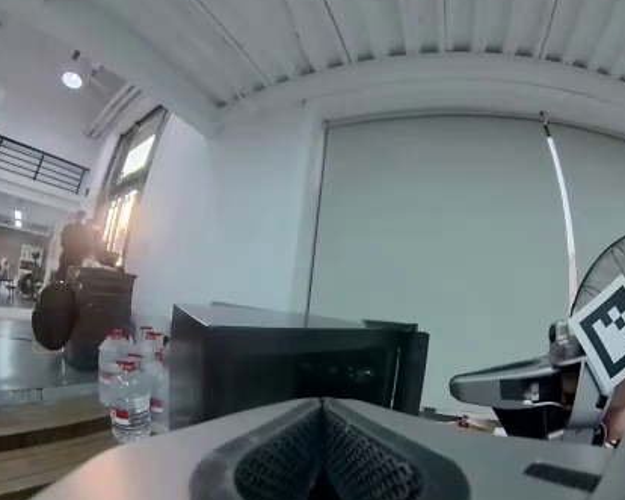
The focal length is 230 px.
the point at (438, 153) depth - 1.65 m
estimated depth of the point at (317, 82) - 1.92 m
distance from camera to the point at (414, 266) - 1.51 m
